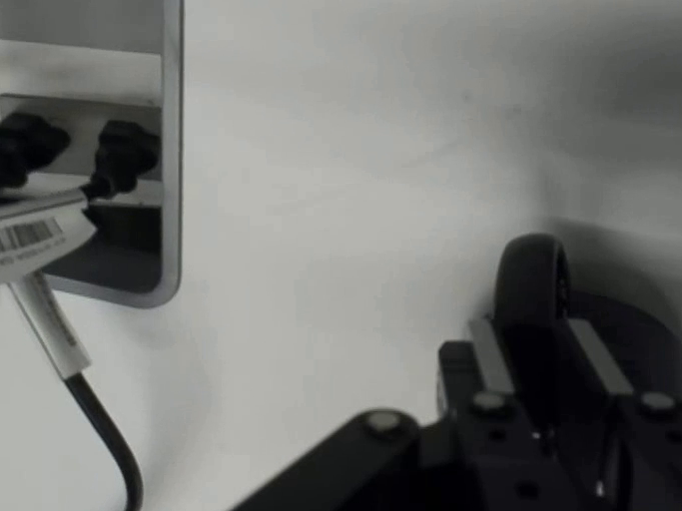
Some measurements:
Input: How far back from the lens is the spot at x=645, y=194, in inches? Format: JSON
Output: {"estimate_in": 9.3}
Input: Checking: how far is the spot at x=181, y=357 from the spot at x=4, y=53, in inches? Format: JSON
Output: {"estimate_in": 5.3}
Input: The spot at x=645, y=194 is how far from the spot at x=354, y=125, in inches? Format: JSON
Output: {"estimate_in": 4.0}
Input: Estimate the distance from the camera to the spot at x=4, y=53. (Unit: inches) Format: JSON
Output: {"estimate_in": 11.5}
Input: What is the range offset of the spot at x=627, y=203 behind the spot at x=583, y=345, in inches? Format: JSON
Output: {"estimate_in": 3.5}
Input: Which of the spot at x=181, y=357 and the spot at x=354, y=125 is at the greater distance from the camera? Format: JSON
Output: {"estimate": "spot at x=181, y=357"}
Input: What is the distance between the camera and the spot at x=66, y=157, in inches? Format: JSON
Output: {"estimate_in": 12.1}
